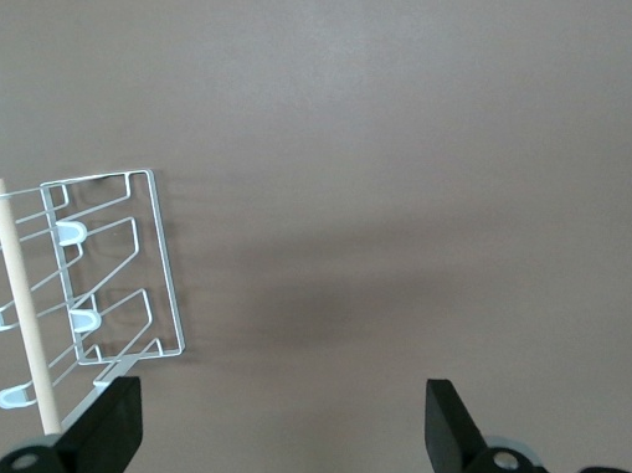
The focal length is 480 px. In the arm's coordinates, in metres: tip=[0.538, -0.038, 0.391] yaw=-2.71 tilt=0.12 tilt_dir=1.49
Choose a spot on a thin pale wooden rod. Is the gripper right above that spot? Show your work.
Thin pale wooden rod: pixel (25, 318)
Where the gripper would land: (327, 193)
Gap right in the image: about -0.255 m
Gap up in the image: about -0.078 m
Image right, in the arm's axes = (cos(yaw), sin(yaw)) = (cos(-2.71), sin(-2.71)) = (-0.908, -0.418)
Image up, in the arm's axes = (-sin(yaw), cos(yaw)) = (0.418, -0.908)
Move = gap right * image right + gap up * image up = -0.255 * (-0.908, -0.418) + (-0.078) * (0.418, -0.908) = (0.199, 0.177) m
New position = tip + move = (0.538, -0.038) + (0.199, 0.177) = (0.737, 0.139) m
Distance to move = sqrt(0.199^2 + 0.177^2) = 0.266 m
Lined up (within 0.02 m)? 0.266 >= 0.02, so no
